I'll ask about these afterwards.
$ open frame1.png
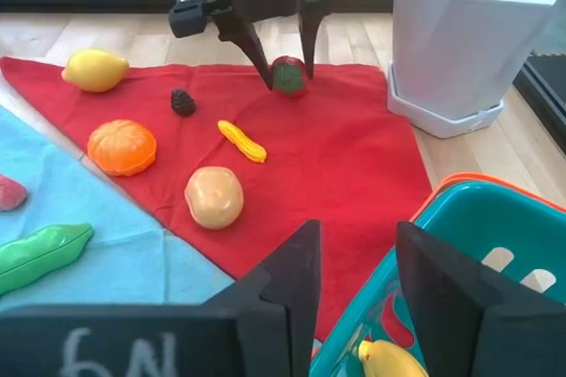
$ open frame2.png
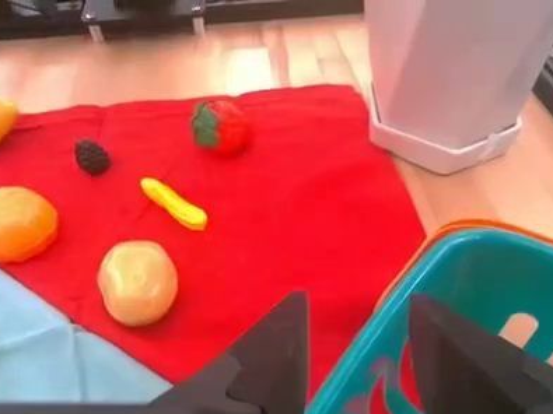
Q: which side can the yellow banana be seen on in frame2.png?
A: left
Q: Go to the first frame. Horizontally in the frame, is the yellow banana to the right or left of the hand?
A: right
